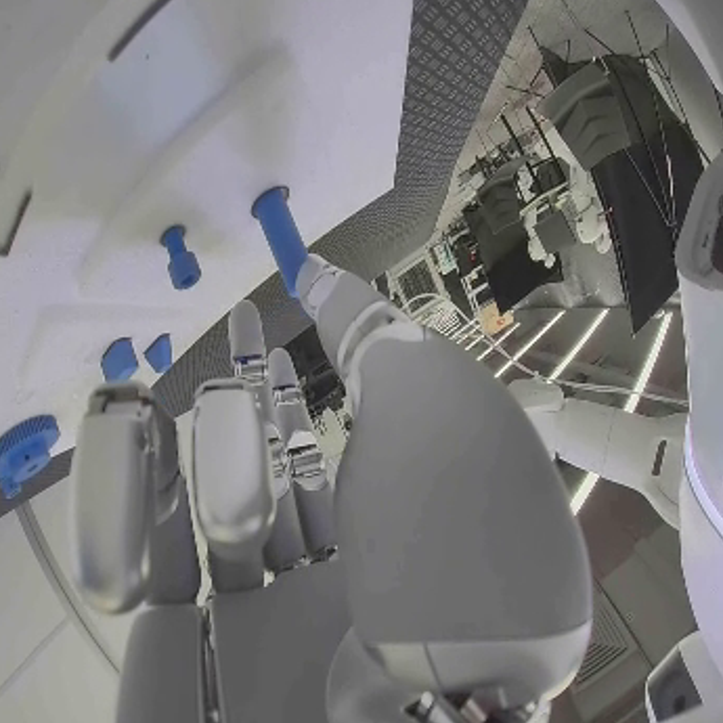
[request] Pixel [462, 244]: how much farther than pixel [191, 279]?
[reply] Approximately 2474 mm.
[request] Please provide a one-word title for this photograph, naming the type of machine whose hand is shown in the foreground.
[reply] Robot
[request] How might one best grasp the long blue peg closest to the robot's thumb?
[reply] Pinch it gently around its sides
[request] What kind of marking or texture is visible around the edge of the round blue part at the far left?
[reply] Gear-like teeth
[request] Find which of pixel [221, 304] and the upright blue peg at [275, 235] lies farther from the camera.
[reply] Pixel [221, 304].
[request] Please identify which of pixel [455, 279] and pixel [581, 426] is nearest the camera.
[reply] Pixel [581, 426].
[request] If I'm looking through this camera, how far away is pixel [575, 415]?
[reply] Approximately 356 mm.
